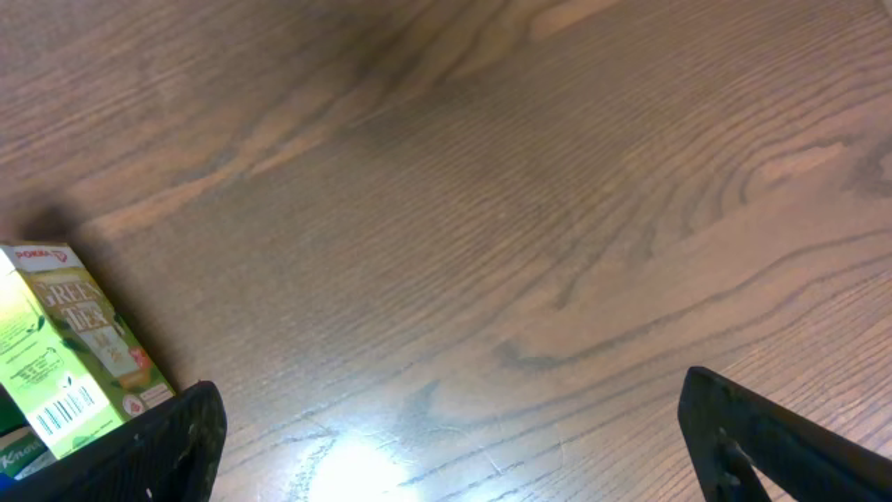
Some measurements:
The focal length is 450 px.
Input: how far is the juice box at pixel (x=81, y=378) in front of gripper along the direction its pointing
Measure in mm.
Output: 113
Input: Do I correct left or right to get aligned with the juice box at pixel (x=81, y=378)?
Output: left
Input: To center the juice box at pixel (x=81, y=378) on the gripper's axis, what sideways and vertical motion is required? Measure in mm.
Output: left by 190, down by 89
